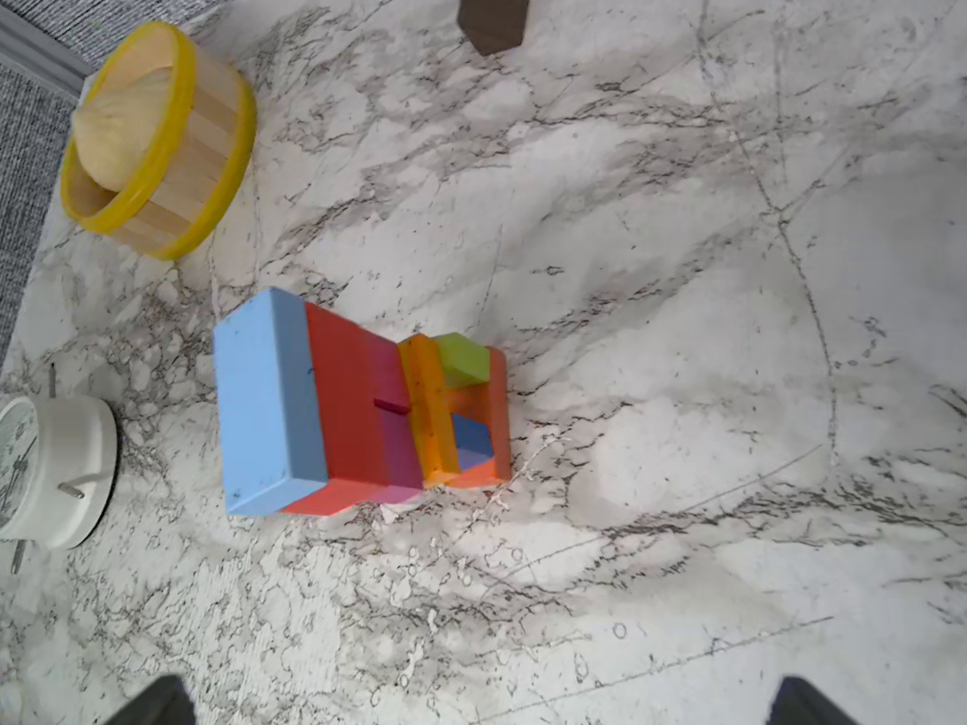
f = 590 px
If the dark brown block located at (493, 10) were mistakenly moved to exactly where the blue block located at (263, 360) is, would it shift to the right or left?
=> left
Which of the dark brown block located at (493, 10) or the blue block located at (263, 360) leaves more empty space between itself and the bottom of the image?
=> the dark brown block
If this image were displayed normally, would the blue block located at (263, 360) show up on the left or right half?
=> left
